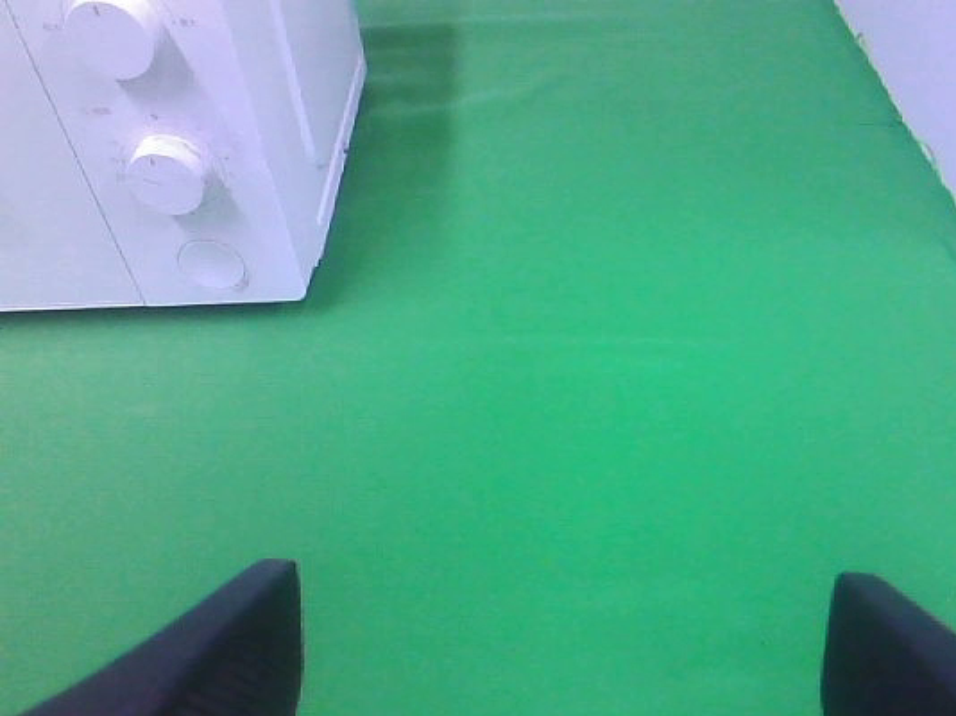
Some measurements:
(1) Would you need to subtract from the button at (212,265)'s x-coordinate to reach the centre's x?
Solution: no
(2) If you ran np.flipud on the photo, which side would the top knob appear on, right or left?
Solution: left
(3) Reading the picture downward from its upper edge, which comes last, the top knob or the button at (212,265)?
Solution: the button
